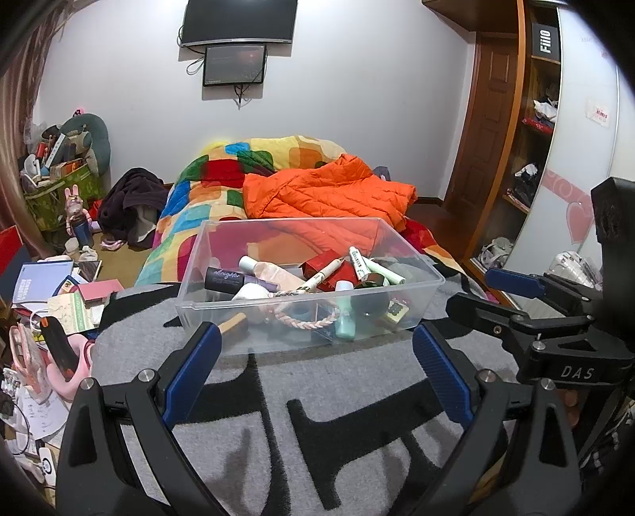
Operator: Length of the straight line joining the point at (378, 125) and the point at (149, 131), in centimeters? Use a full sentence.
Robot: The straight-line distance between the point at (378, 125) and the point at (149, 131) is 175.2 cm.
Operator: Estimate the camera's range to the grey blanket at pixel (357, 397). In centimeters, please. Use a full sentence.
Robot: The grey blanket at pixel (357, 397) has a depth from the camera of 19.1 cm.
